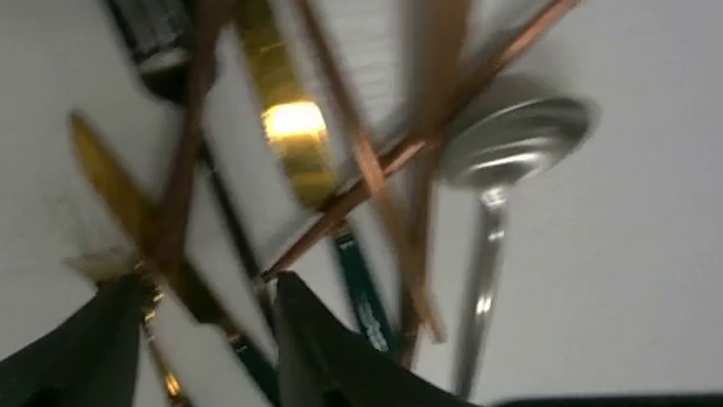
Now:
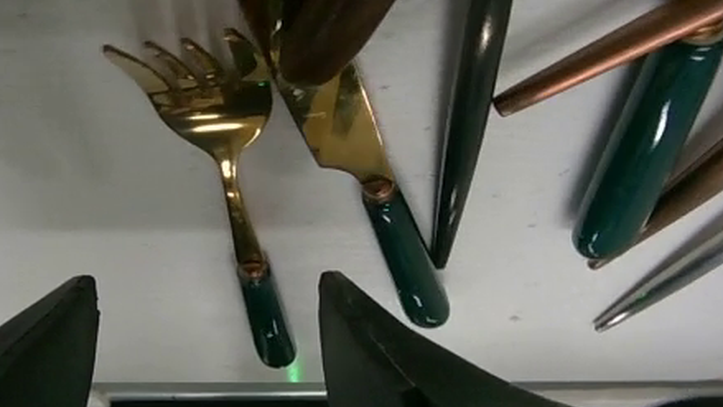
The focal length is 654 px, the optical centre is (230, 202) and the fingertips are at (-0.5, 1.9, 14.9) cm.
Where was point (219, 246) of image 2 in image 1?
[156, 388]
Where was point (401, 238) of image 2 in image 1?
[257, 366]
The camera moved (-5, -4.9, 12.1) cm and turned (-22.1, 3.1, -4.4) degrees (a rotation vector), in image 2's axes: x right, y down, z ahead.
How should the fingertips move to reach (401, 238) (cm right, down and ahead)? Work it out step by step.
In image 1: (257, 366)
Lens distortion: small
With the camera's turn undone = (257, 366) rotated by (22.1, -3.1, 4.4) degrees = (218, 110)
Disparity in x = 218 - 401 = -183 px
Pixels from centre = 218 - 230 = -12 px
Depth = (focal length * move right - pixels from centre * move ahead) / disparity = (654 * (-5) - (-12) * 12.1) / (-183) = (-3270 - (-145.2)) / (-183) = -3124.8 / (-183) = 17.1 cm
Right of the camera = (x - centre x) * depth / focal length = (401 - 230) * 17.1 / 654 = 4.5 cm
Down from the camera = (y - centre y) * depth / focal length = (238 - 202) * 17.1 / 654 = 0.9 cm
Offset = (right, down, depth) - fingertips = (4.5, 0.9, 17.1) - (-0.5, 1.9, 14.9) = (5.0, -1.0, 2.2) cm
Between the fingers? no
